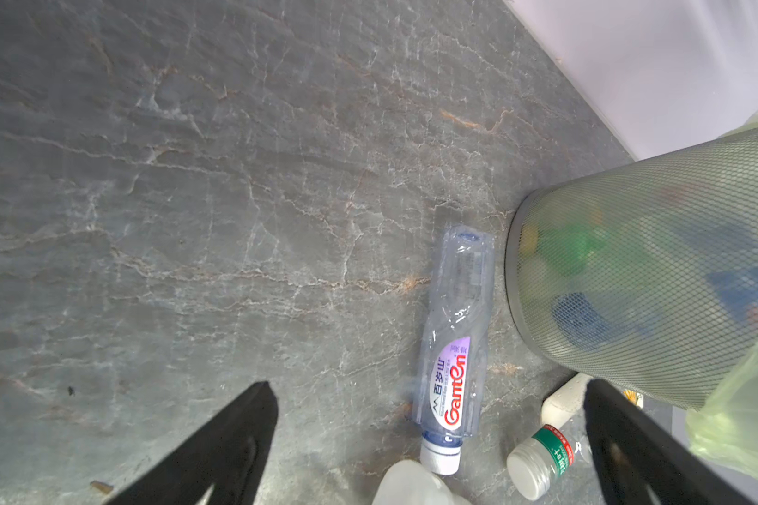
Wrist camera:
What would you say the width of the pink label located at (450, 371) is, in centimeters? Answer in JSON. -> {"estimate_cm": 2.7}
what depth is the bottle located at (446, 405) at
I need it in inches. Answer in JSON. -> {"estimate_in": 9.3}
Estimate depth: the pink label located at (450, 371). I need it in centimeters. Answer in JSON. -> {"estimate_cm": 24.2}
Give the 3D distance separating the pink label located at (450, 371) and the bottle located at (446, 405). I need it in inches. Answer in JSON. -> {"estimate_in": 0.9}
